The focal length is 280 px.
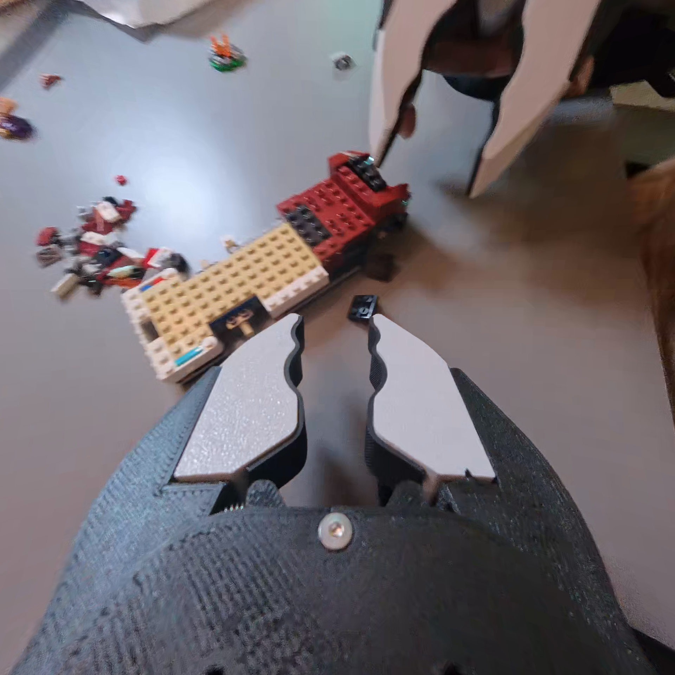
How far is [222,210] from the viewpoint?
0.699 feet

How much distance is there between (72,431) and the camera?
0.529 ft

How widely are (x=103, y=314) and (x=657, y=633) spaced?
327 mm

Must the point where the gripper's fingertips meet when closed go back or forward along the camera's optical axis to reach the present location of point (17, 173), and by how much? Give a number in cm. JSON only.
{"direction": "forward", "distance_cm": 9.6}

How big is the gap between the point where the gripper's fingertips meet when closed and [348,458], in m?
0.072

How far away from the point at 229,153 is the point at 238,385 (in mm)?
231

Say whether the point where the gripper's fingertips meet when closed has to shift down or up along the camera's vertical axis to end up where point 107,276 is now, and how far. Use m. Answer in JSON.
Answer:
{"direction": "up", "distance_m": 0.033}

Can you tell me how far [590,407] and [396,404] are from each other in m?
0.137

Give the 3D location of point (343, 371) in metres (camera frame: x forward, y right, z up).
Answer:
(0.164, 0.003, -0.020)

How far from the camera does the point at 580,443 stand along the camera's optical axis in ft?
0.471

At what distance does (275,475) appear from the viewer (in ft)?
0.231

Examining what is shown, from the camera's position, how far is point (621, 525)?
131 millimetres

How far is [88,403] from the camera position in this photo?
16.7cm

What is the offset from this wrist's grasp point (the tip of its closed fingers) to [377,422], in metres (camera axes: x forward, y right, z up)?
(-0.069, 0.011, -0.031)

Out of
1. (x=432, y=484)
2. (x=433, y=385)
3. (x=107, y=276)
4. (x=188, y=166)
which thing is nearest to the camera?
(x=432, y=484)

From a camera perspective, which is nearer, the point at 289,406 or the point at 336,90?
the point at 289,406

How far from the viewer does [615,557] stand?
0.127 meters

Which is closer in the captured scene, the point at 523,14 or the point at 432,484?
the point at 432,484

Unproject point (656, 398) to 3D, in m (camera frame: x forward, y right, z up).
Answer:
(0.149, 0.168, -0.032)

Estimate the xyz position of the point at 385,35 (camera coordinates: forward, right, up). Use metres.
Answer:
(0.135, 0.023, 0.144)

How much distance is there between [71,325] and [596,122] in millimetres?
410

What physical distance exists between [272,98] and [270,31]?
109 millimetres

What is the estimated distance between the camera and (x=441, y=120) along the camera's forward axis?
233 millimetres

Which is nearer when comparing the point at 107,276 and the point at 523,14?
the point at 523,14

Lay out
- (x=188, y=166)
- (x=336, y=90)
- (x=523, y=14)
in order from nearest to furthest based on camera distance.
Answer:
(x=523, y=14)
(x=188, y=166)
(x=336, y=90)

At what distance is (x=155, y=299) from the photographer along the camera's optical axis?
0.167 meters

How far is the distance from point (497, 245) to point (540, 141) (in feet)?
0.350
